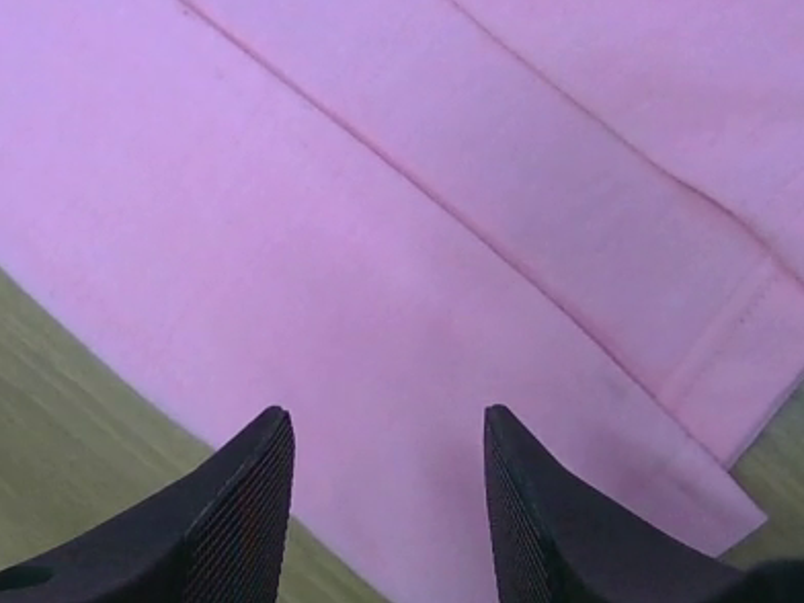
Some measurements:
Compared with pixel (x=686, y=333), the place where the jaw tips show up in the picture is lower.
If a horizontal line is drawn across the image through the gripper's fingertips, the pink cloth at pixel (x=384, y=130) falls above it.
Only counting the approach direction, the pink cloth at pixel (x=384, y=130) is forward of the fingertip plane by 0.096 m.
